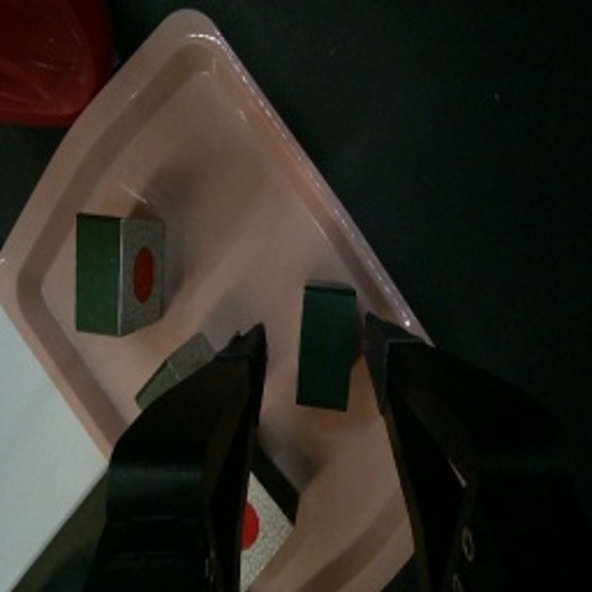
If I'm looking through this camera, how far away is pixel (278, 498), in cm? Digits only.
16.9
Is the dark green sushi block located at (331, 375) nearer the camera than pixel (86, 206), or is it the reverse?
dark green sushi block located at (331, 375)
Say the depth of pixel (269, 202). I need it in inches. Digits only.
6.8
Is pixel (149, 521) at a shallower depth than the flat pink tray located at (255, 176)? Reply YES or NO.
YES
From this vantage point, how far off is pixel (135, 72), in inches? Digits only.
6.4
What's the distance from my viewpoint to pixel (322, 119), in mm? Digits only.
172
